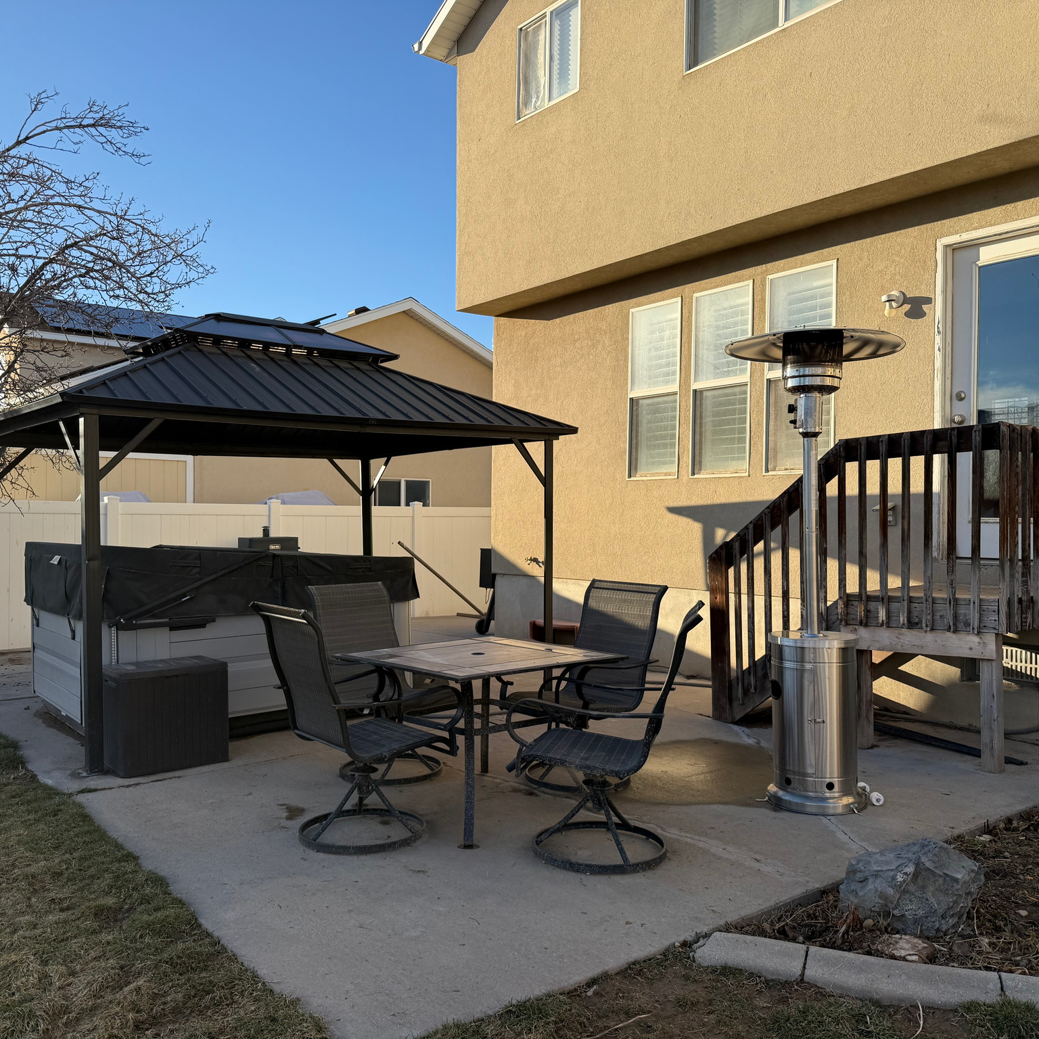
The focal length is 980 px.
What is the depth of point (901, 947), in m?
3.277
